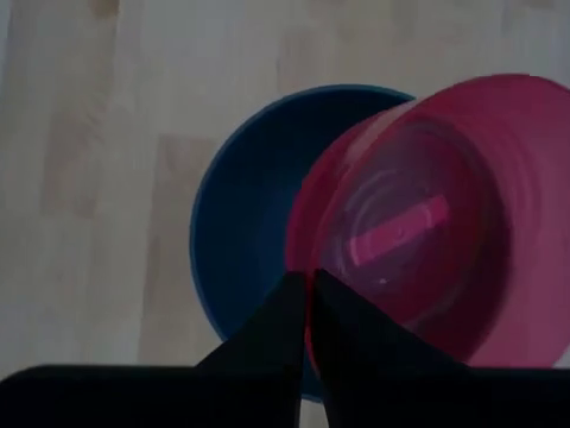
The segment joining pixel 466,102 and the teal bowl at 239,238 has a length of 12.1 centimeters.
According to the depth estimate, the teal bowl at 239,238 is 20.3 centimeters from the camera.
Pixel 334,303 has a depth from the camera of 8.1 centimeters.
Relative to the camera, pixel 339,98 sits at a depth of 18.4 centimeters.
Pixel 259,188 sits 20.8 centimeters from the camera.
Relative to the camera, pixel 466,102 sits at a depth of 13.2 centimeters.
